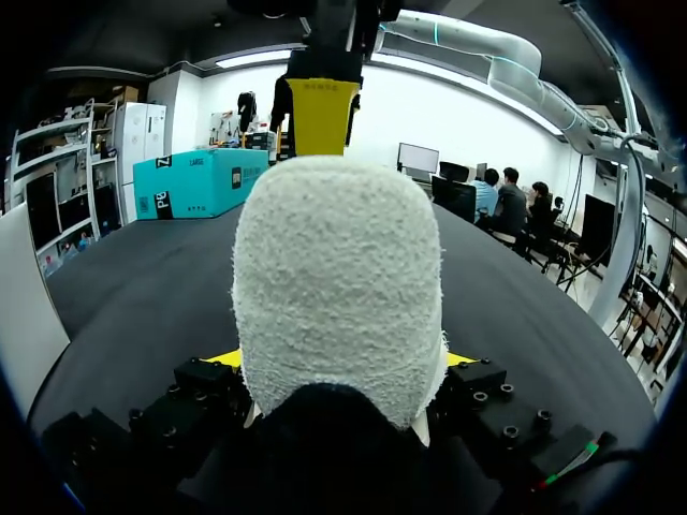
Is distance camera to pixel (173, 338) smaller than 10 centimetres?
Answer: No
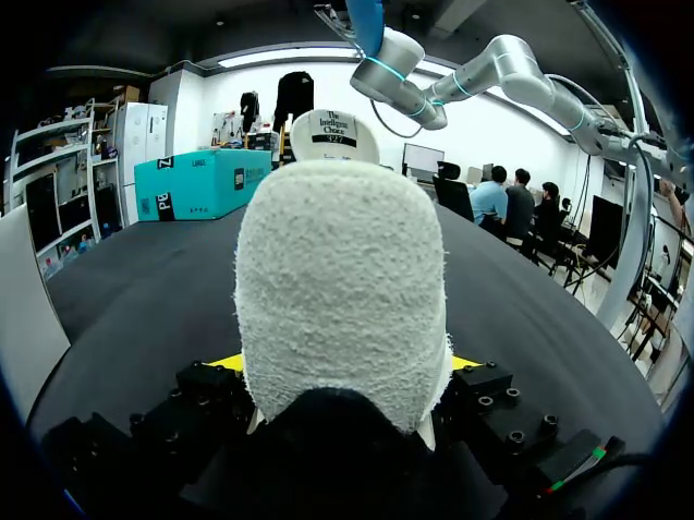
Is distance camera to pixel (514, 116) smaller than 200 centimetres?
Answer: No
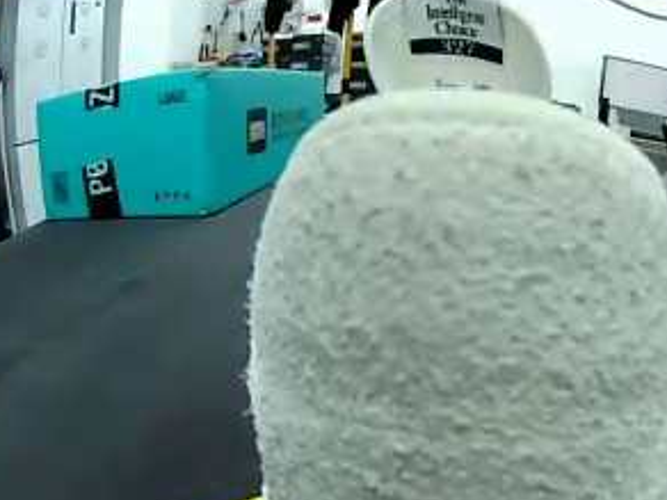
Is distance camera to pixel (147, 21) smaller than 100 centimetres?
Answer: No
